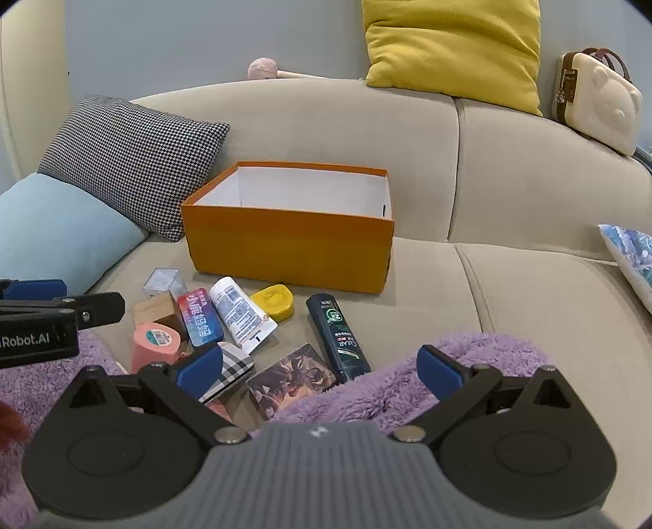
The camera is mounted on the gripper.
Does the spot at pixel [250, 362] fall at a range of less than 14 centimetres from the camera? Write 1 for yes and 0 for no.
0
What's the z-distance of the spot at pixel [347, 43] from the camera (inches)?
About 22.3 inches from the camera.
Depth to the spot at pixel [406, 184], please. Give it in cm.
Roughly 55.1 centimetres.
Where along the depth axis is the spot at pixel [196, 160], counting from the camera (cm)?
Roughly 54.2 centimetres from the viewpoint.
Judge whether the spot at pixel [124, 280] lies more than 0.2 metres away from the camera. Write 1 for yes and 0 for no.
1
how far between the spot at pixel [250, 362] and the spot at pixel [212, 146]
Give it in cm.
Around 45.5 centimetres.
